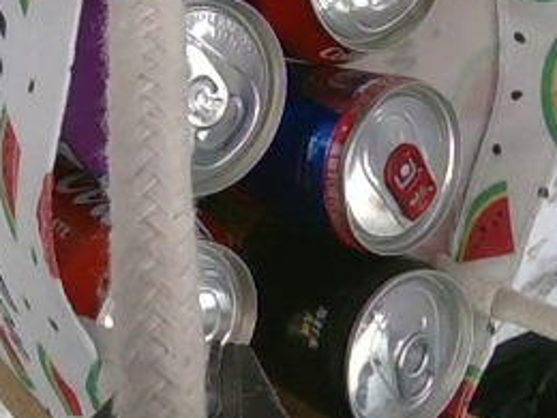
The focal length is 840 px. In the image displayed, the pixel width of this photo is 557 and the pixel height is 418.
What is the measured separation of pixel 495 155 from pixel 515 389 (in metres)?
0.32

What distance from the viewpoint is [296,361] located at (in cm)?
24.9

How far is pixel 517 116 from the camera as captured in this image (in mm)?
275

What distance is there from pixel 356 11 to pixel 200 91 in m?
0.06

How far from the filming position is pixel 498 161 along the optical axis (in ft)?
0.91

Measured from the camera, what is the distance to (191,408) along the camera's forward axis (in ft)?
0.26

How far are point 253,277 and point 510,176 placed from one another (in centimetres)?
9.0

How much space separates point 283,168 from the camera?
24.2 centimetres

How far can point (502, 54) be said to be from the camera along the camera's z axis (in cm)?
27.5

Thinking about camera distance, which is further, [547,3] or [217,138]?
[547,3]

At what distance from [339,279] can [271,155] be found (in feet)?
0.14

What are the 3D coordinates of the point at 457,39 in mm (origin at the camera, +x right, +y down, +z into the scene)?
(59, -56, 286)

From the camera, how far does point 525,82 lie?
272 millimetres

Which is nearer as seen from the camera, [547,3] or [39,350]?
[39,350]

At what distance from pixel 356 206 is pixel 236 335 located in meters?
0.05

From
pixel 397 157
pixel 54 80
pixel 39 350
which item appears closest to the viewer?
pixel 54 80

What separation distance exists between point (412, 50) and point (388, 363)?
11.6 centimetres

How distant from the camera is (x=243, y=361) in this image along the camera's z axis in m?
0.13

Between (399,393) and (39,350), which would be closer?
(39,350)

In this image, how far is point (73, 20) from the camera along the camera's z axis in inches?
6.54

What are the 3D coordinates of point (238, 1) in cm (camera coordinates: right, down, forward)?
(-1.1, -5.4, 22.2)

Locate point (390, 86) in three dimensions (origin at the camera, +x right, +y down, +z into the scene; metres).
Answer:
(0.031, -0.034, 0.241)

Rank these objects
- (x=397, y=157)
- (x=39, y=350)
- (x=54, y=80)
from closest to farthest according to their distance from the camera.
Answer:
1. (x=54, y=80)
2. (x=39, y=350)
3. (x=397, y=157)
